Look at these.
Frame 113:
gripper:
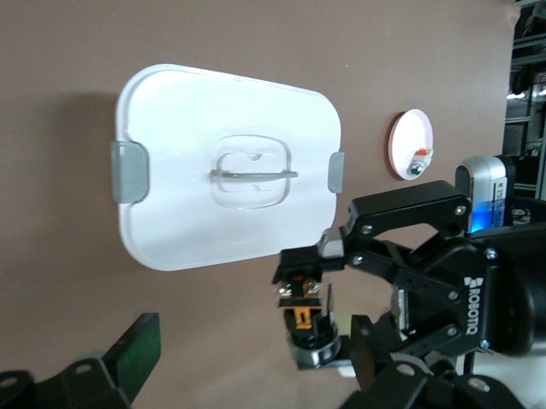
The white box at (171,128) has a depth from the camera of 363 millimeters.
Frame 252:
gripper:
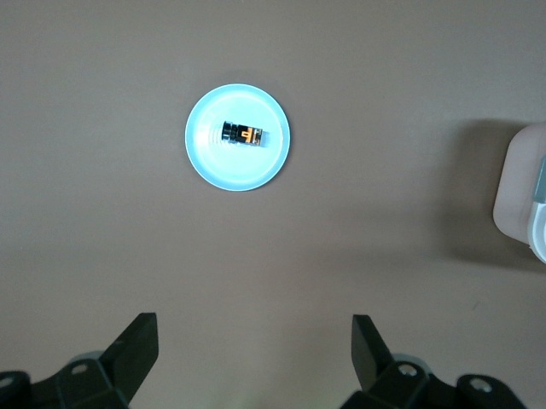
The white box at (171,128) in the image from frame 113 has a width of 236 millimeters.
